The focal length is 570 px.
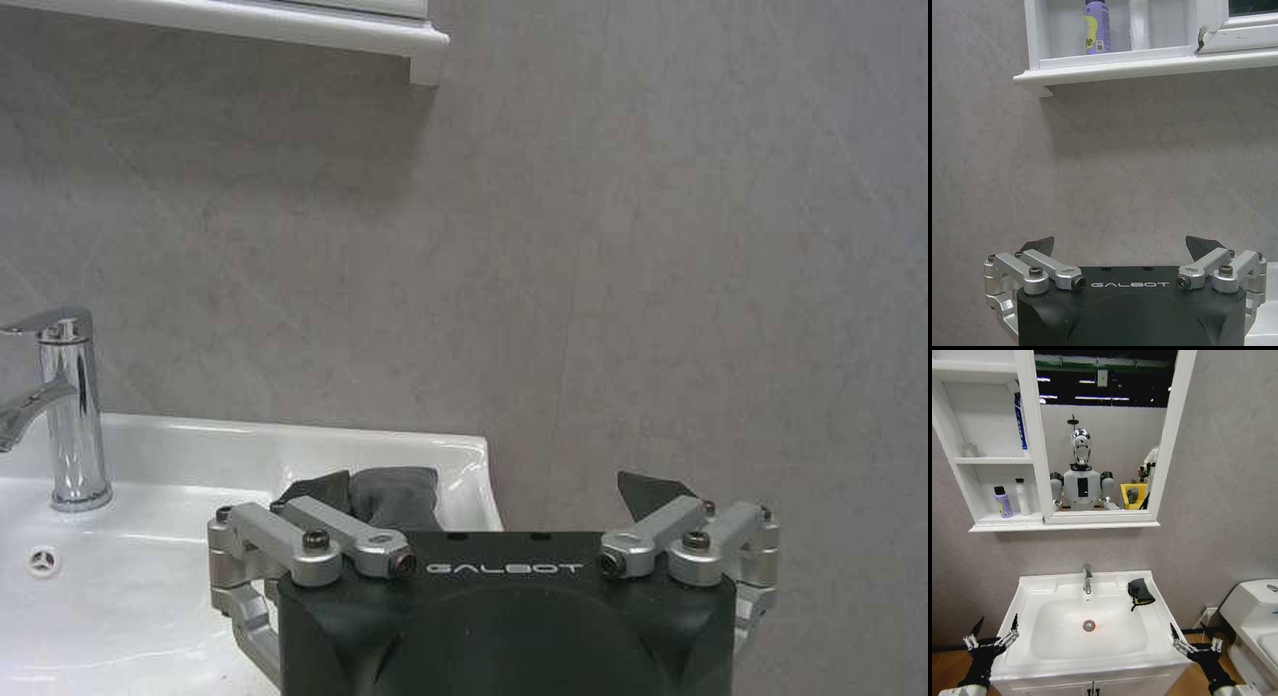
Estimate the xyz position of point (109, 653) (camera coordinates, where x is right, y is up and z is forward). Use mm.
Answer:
(-299, -261, 482)

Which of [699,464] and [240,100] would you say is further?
[699,464]

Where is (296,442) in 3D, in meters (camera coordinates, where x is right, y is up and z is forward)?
(-0.171, -0.099, 0.603)

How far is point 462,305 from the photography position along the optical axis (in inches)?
24.12

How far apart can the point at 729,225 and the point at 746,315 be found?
106 millimetres

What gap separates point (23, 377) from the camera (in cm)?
58.9

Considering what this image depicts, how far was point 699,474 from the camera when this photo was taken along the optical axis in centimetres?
68.0

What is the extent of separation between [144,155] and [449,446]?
0.426 metres

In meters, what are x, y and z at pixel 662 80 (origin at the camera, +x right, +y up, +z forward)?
(0.214, 0.280, 0.581)

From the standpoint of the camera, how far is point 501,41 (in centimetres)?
56.0

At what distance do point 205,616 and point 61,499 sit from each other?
0.190 m

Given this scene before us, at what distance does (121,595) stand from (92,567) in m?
0.037

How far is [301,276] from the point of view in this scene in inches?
23.29

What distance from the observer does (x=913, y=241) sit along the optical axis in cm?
64.0

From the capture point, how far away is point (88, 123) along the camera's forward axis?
544 millimetres

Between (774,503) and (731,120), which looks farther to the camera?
(774,503)

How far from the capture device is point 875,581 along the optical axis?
73.3cm

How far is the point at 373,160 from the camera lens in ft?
1.882

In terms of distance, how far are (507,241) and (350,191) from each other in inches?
6.78

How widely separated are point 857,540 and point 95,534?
2.861 feet
